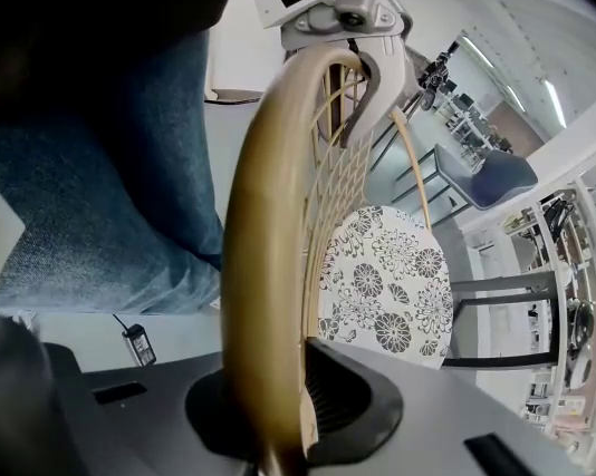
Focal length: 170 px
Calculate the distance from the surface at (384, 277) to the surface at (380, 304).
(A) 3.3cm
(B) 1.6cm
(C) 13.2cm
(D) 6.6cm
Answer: (D)
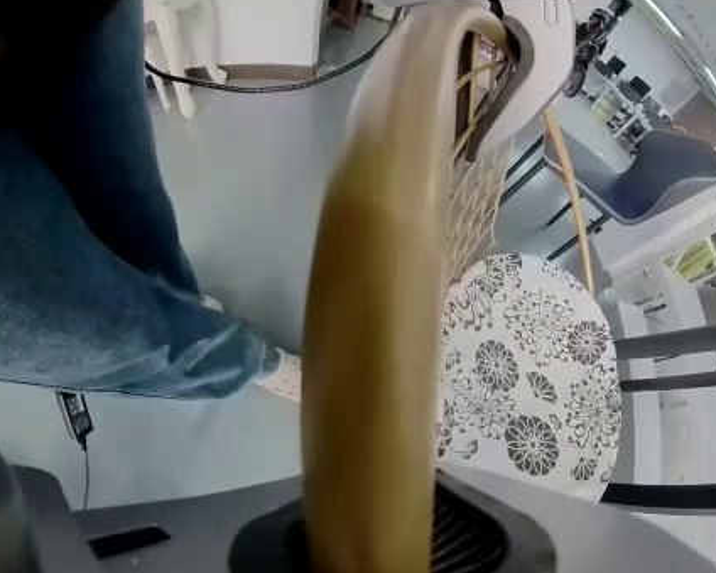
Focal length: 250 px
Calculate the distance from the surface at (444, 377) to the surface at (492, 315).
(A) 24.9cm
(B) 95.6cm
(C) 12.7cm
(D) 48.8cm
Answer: (C)
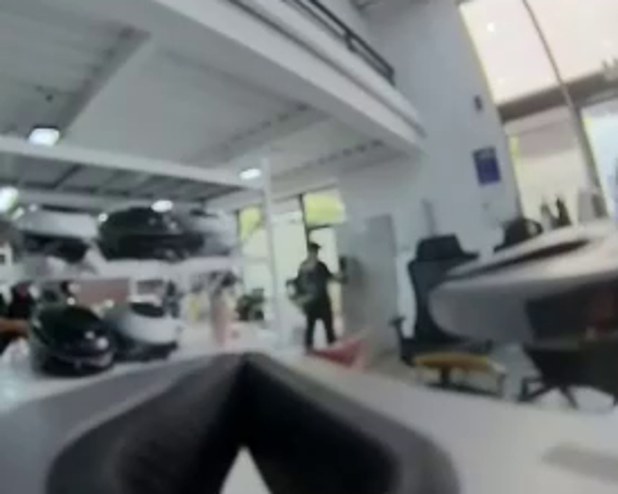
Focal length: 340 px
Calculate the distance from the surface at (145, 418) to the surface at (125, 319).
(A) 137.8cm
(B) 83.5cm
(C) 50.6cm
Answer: (A)
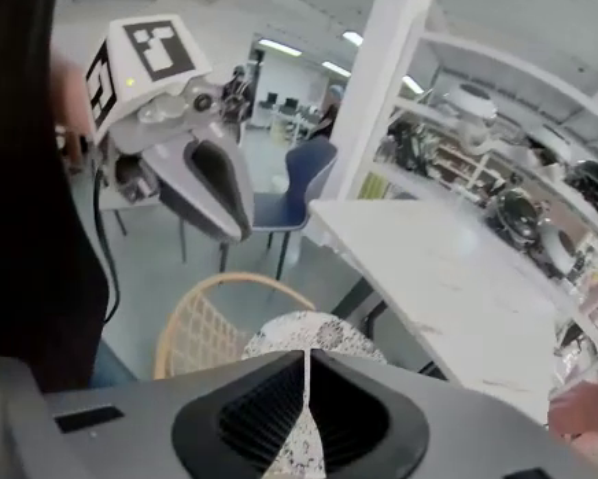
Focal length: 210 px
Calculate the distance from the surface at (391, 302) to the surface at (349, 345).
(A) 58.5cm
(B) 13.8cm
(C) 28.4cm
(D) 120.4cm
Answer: (C)
